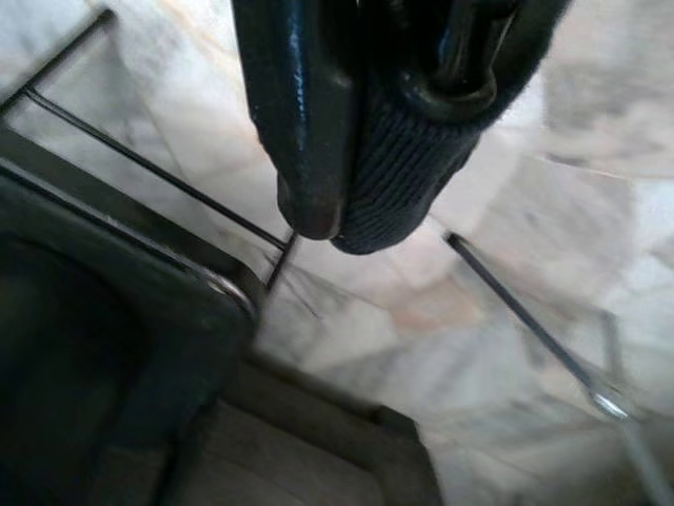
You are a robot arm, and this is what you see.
distance from camera to the surface at (648, 112) (centimeters): 66.2
deeper object, the surface at (567, 332) vs the surface at (576, 135): surface at (567, 332)
lens-to-surface at (100, 214) distance (centimeters): 36.2
farther item, the surface at (542, 104) vs the surface at (563, 279): surface at (563, 279)
depth reading for the surface at (610, 203) (centimeters): 75.7
Euclidean the surface at (542, 104)–the surface at (610, 203) (centimeters): 24.0
